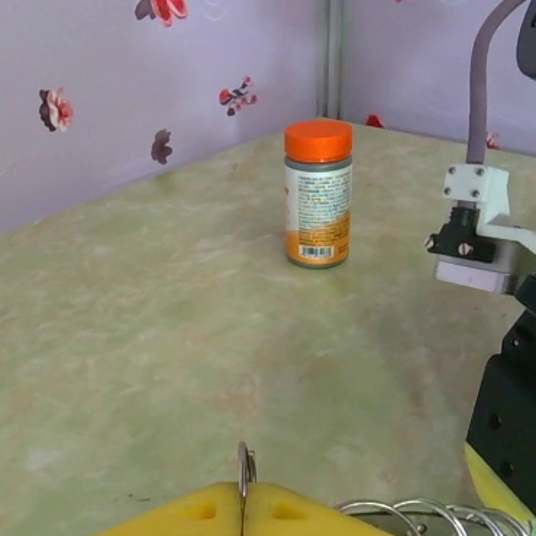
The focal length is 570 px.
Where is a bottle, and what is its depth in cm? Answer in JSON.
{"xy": [317, 147], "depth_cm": 41.5}
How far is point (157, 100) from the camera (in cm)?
67.9
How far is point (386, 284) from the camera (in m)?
0.442
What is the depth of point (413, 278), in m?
0.448
